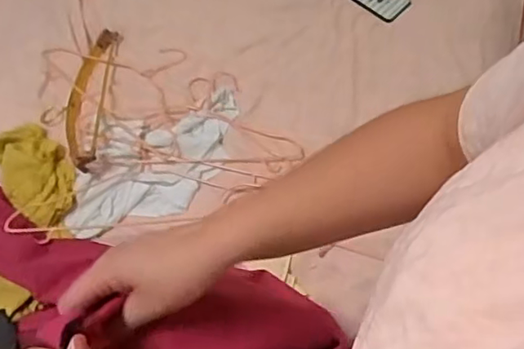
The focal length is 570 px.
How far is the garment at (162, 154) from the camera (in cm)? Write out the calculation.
Edges: (71, 232), (234, 86)
Physical size ≈ 38.3 cm
Apparent size = sqrt((234 - 71)^2 + (232 - 86)^2) = 219 px
Depth = focal length * physical size / apparent size = 570 * 38.3 / 219 = 99.7 cm
